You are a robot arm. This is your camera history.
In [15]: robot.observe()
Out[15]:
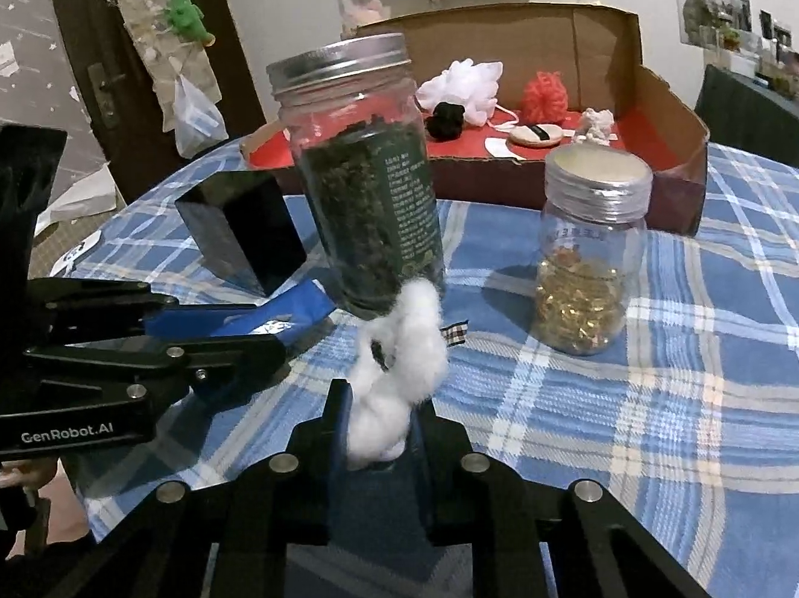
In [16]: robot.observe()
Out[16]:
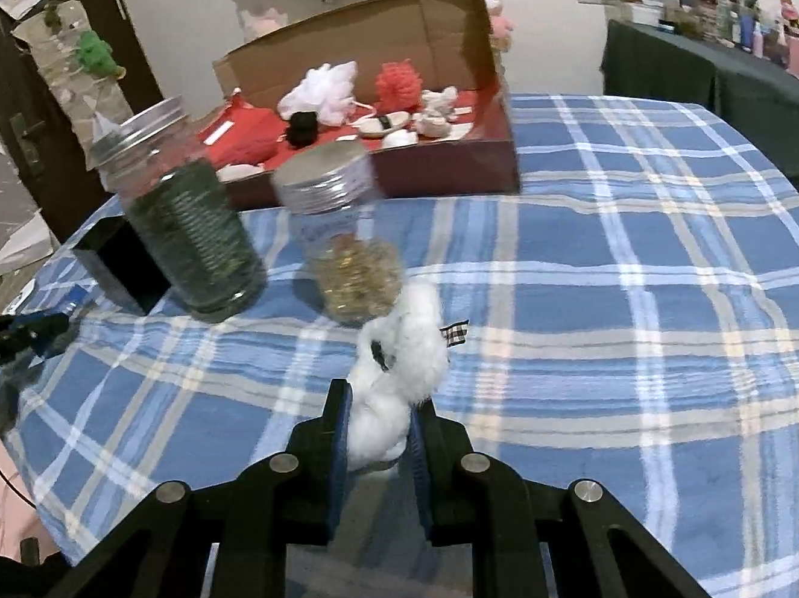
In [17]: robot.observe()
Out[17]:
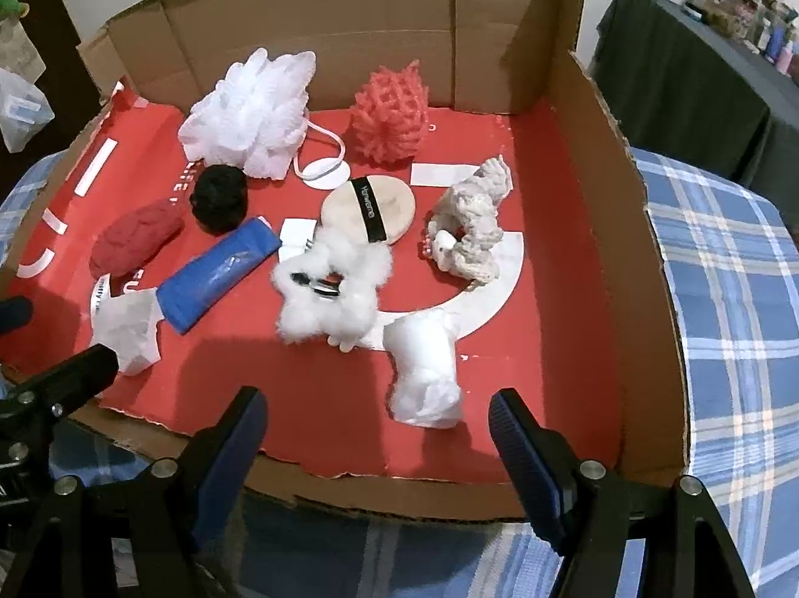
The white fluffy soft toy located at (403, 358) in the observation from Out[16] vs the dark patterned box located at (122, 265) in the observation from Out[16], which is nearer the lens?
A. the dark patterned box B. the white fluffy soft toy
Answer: B
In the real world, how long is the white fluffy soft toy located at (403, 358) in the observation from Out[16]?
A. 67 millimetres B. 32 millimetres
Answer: A
